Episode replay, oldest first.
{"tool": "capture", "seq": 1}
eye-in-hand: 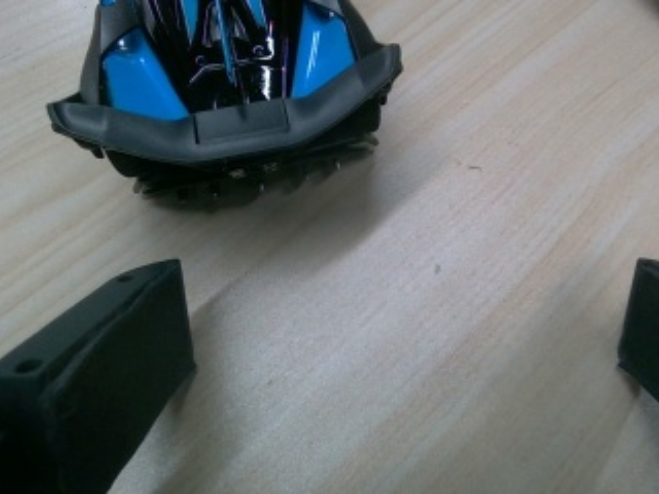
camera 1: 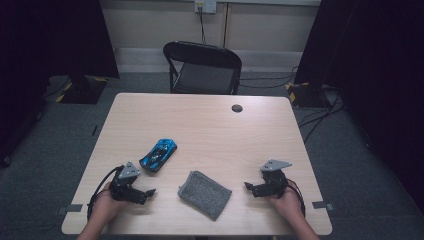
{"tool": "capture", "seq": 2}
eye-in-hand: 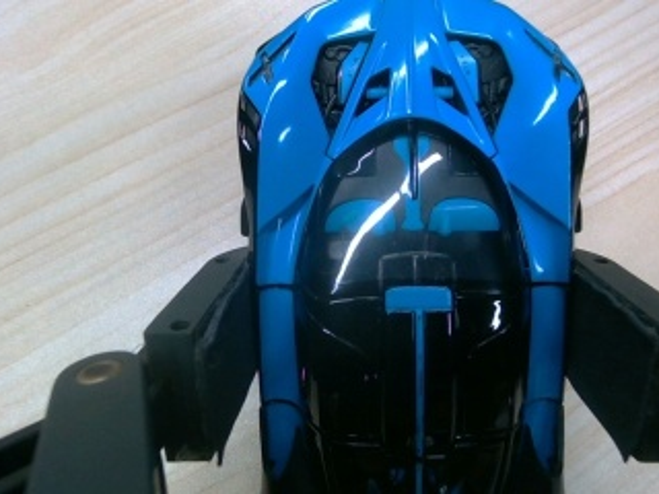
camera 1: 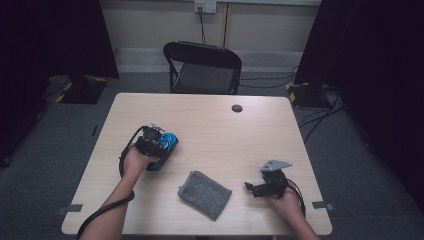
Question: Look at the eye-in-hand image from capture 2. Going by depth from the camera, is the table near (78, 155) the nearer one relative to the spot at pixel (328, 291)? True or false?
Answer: false

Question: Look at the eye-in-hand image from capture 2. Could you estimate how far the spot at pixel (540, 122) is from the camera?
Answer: Somewhere near 0.078 m.

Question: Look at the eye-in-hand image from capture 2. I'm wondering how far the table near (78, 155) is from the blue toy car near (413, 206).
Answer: Just about 0.122 m.

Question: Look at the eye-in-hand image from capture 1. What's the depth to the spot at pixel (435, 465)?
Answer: Close to 0.088 m.

